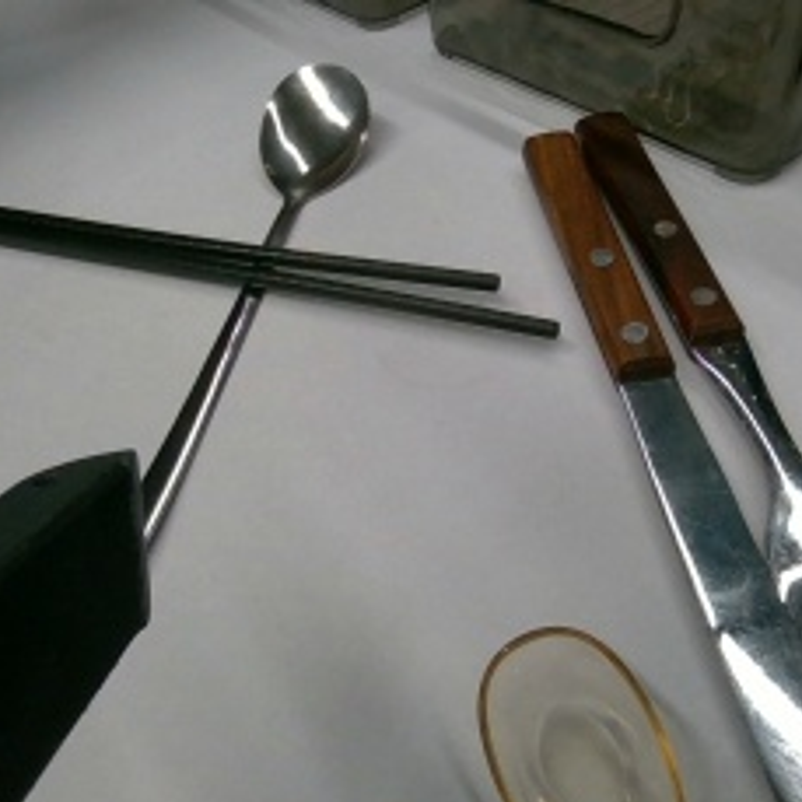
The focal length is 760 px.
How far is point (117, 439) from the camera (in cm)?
18.2
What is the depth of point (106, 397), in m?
0.19
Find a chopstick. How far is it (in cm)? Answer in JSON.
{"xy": [40, 232], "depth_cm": 23.7}
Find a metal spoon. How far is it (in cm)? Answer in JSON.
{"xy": [313, 127], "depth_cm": 24.1}
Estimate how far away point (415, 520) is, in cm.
15.6
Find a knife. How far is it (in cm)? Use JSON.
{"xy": [758, 635], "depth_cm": 12.9}
